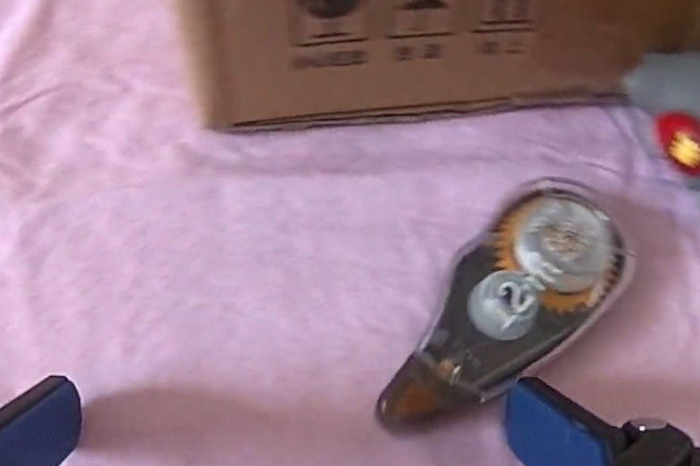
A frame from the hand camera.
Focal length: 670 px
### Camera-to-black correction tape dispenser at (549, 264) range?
15.9 cm.

